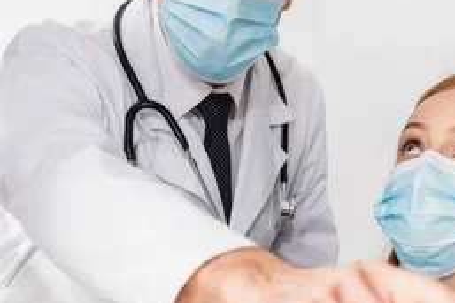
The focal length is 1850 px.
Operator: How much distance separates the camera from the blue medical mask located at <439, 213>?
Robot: Approximately 82.8 inches.
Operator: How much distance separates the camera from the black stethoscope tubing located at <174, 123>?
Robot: Approximately 85.0 inches.
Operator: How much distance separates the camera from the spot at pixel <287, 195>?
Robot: Approximately 89.4 inches.
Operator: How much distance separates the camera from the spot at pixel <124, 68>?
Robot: Approximately 85.8 inches.
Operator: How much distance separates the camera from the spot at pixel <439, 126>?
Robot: Approximately 86.0 inches.
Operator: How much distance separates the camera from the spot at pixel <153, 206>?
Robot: Approximately 65.4 inches.
